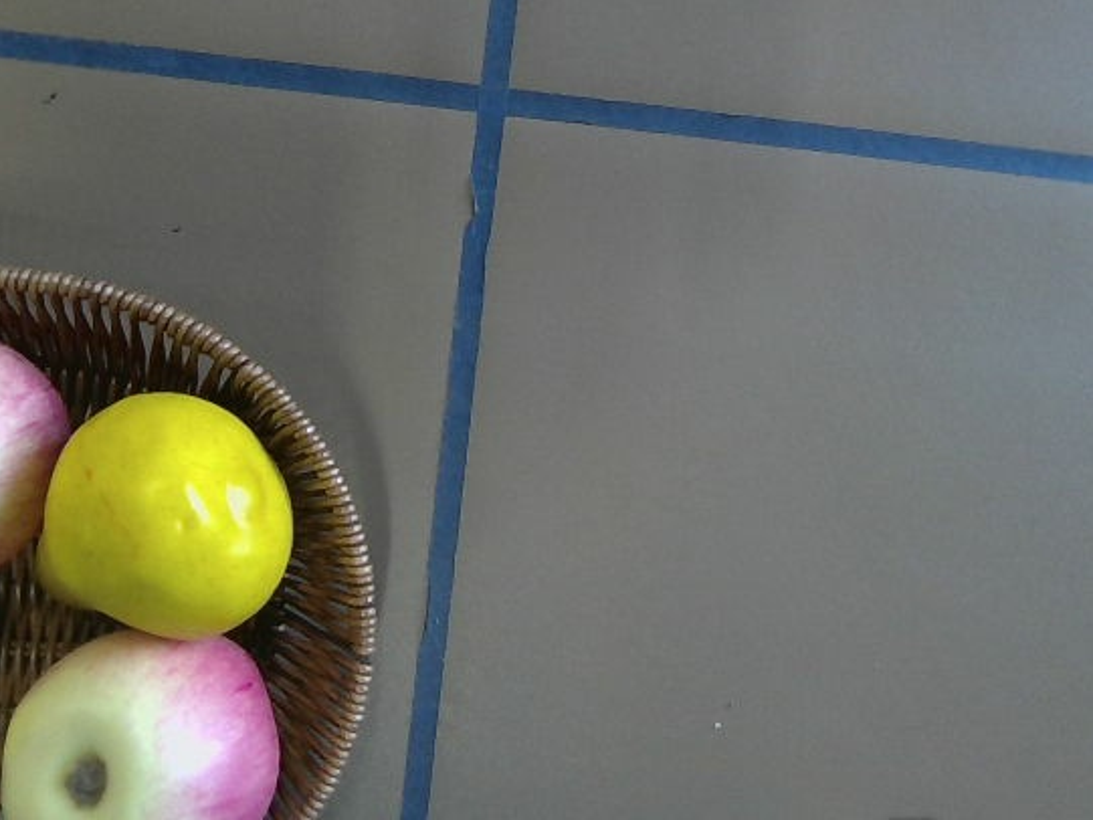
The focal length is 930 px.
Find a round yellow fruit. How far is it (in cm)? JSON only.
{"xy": [166, 538], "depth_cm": 26.6}
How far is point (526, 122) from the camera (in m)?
0.35
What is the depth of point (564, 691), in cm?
35.6
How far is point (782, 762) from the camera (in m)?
0.36
